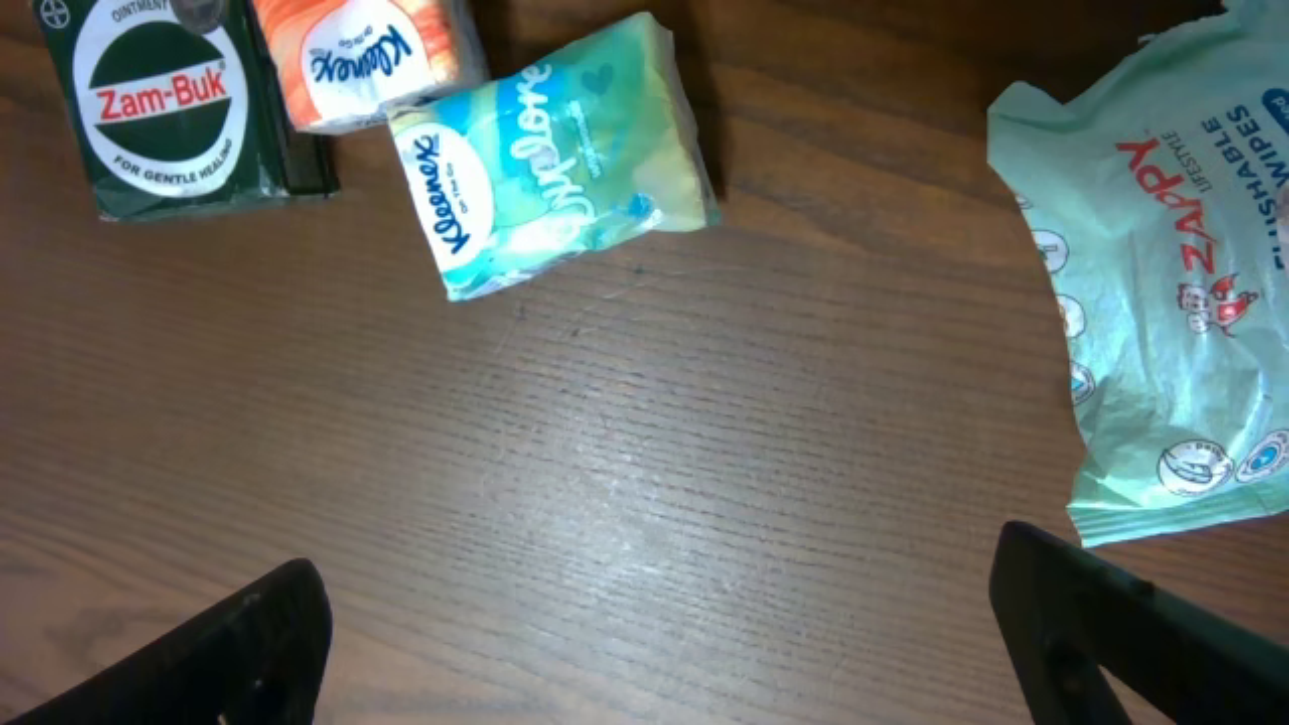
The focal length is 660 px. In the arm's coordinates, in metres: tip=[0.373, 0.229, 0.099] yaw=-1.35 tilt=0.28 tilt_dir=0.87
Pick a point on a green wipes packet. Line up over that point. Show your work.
Green wipes packet: at (552, 162)
Spot straight below the gripper: (701, 403)
Error right in the picture ≈ -0.033 m
Error up in the picture ≈ 0.067 m
Picture right, in the arm's axes = (cos(yaw), sin(yaw)) = (cos(-1.35), sin(-1.35)) = (0.219, -0.976)
Picture up, in the arm's axes = (-sin(yaw), cos(yaw)) = (0.976, 0.219)
Move = error right × picture right + error up × picture up = -0.033 × (0.219, -0.976) + 0.067 × (0.976, 0.219) = (0.058, 0.047) m
Goal = tip + move = (0.373, 0.229) + (0.058, 0.047) = (0.431, 0.276) m
Distance to move = √(0.058² + 0.047²) = 0.075 m
Already lined up (within 0.02 m)? 0.075 ≥ 0.02, so no
